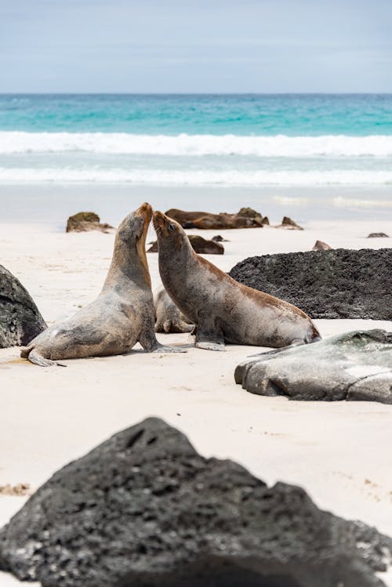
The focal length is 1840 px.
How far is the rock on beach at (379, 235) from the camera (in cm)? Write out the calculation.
Endpoints: (366, 237), (389, 236)
Physical span ≈ 35.0 cm
Apparent span = sqrt((389 - 366)^2 + (237 - 236)^2) = 23 px
Depth = focal length * physical span / apparent span = 1840 * 35.0 / 23 = 2800.0 cm
